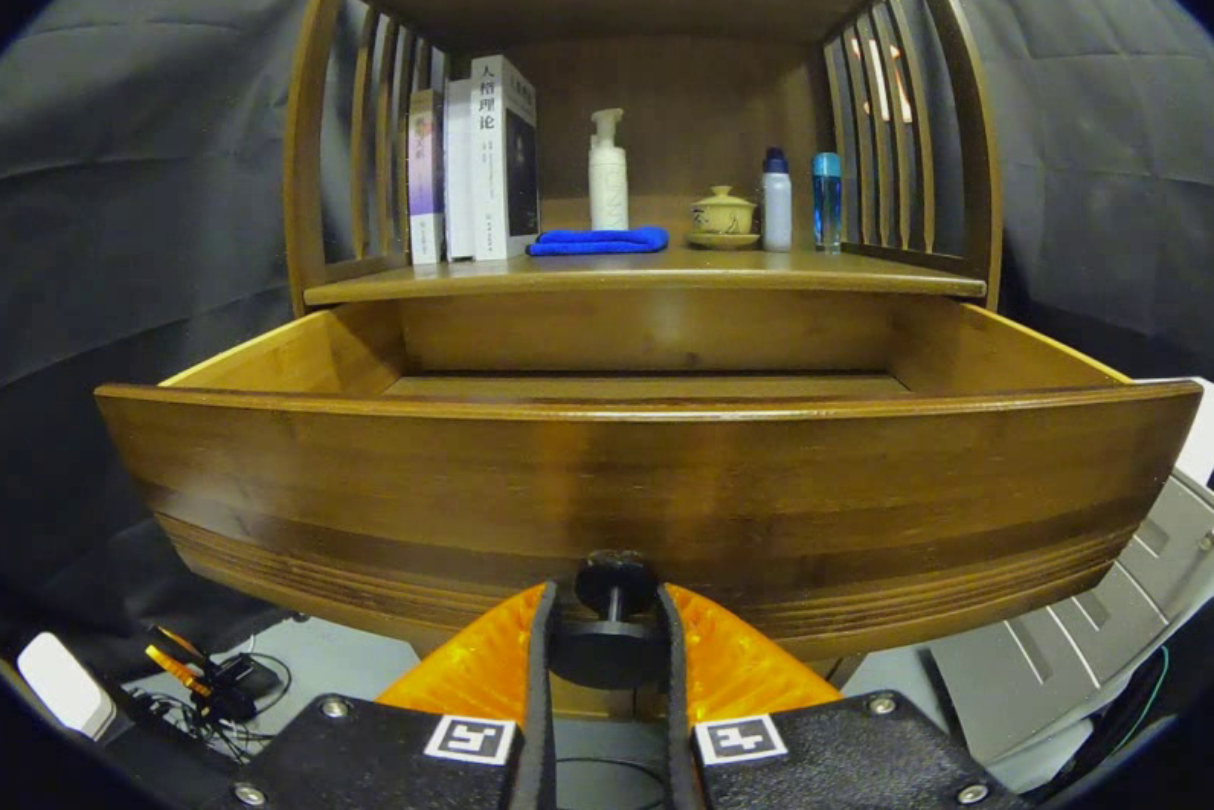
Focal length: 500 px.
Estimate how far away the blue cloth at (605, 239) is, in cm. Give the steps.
Real span ~ 14.4 cm
Endpoints: (532, 242), (668, 238)
Span in the image = sqrt((668 - 532)**2 + (242 - 238)**2) = 136 px
Distance from the camera = focal length * real span / span in the image = 500 * 14.4 / 136 = 52.9 cm
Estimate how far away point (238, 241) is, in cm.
72.8
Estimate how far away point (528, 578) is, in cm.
15.6
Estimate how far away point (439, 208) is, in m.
0.50
